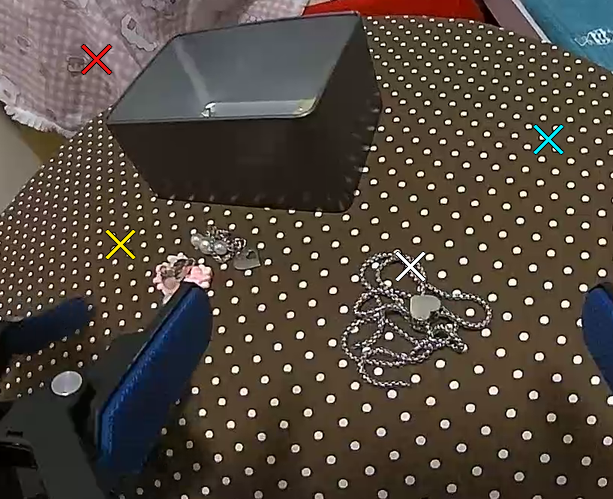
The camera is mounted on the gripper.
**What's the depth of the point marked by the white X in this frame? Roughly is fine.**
It's about 22 centimeters away.

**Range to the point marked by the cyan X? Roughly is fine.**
Its depth is about 23 centimeters.

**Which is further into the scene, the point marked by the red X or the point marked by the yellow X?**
The point marked by the red X is the more distant one.

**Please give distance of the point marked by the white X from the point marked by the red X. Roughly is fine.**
82 centimeters

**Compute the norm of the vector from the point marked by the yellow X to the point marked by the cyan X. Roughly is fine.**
The distance is about 28 centimeters.

